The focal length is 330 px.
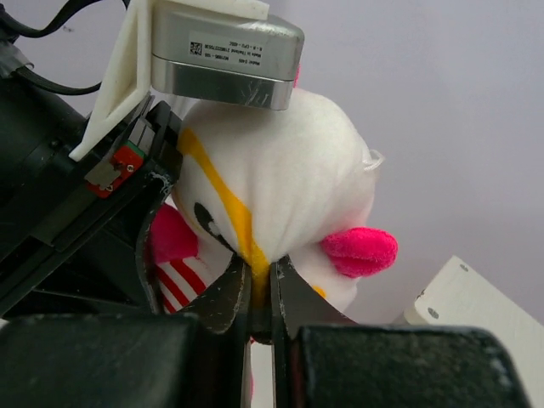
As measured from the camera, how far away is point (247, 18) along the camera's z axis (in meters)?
0.093

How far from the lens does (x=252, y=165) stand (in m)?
0.119

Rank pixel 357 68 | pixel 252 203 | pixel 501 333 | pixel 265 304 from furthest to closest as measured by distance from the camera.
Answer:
pixel 357 68, pixel 501 333, pixel 252 203, pixel 265 304

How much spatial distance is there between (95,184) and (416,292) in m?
0.652

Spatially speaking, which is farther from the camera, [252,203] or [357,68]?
[357,68]

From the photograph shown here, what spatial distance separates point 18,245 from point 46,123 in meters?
0.041

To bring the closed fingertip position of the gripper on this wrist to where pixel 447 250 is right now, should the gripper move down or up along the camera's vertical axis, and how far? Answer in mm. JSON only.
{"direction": "down", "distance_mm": 57}

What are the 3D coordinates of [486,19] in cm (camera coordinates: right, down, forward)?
(31.1, -27.1, 47.7)

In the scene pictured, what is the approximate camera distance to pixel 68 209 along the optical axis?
10.6 centimetres

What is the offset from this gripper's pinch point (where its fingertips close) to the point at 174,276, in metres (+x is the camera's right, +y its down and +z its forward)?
(-0.041, 0.012, 0.004)

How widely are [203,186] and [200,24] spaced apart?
0.054 meters

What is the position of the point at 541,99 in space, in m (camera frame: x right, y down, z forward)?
(0.388, -0.154, 0.473)

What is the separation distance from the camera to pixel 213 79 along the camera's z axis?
0.098 metres

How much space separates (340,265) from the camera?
14.7 centimetres

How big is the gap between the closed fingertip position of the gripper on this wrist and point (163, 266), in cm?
4.7

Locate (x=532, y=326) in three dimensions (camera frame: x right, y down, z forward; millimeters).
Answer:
(313, 144, 396)

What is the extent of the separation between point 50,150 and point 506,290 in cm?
67.3

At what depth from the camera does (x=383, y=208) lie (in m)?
0.625

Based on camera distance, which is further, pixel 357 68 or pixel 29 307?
pixel 357 68

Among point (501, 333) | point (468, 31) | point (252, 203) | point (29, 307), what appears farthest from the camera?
point (468, 31)

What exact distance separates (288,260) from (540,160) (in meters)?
0.549

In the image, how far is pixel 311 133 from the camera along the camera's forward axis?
0.124m

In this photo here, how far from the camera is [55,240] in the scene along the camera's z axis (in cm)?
11.2

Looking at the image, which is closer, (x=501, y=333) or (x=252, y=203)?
(x=252, y=203)

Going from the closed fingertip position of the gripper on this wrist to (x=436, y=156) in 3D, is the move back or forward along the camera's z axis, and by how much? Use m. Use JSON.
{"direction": "forward", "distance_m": 0.409}

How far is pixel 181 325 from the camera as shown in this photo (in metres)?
0.034

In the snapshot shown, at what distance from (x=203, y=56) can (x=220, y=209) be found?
1.98 inches
